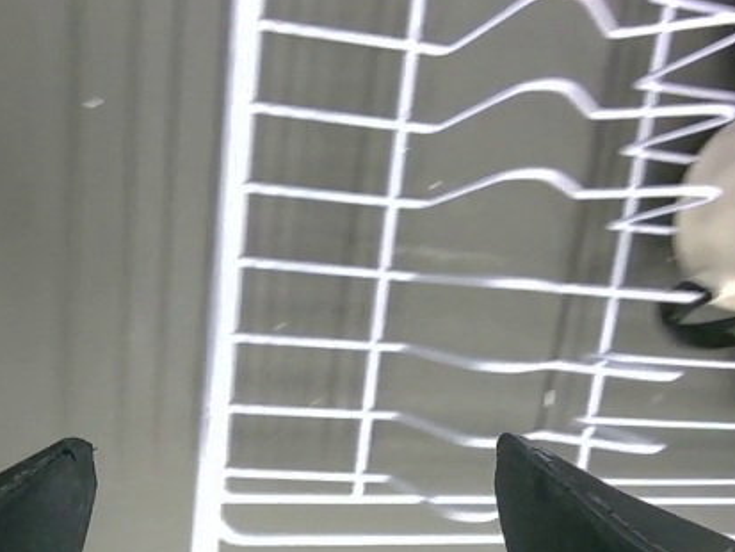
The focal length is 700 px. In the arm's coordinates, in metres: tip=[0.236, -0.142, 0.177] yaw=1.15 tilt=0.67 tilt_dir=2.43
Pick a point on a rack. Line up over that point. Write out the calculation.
Rack: at (287, 494)
Going straight down, the gripper lands at: (214, 322)
Offset right in the picture ~ 0.033 m
Offset up in the picture ~ -0.086 m
Picture right, in the arm's axes = (cos(yaw), sin(yaw)) = (cos(1.15), sin(1.15)) = (0.408, 0.913)
Picture up, in the arm's axes = (-sin(yaw), cos(yaw)) = (-0.913, 0.408)
Move = offset right * picture right + offset up * picture up = 0.033 * (0.408, 0.913) + (-0.086) * (-0.913, 0.408) = (0.092, -0.005) m
Target = tip + move = (0.236, -0.142) + (0.092, -0.005) = (0.328, -0.147) m
Length of the move = sqrt(0.092**2 + (-0.005)**2) = 0.092 m
Lined up before moving (within 0.02 m)? 0.092 >= 0.02, so no
